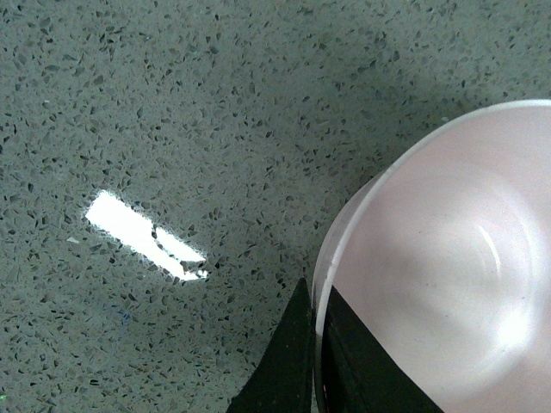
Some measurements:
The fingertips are 2.7 cm off the counter.
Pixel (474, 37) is 0.0 cm above the counter.
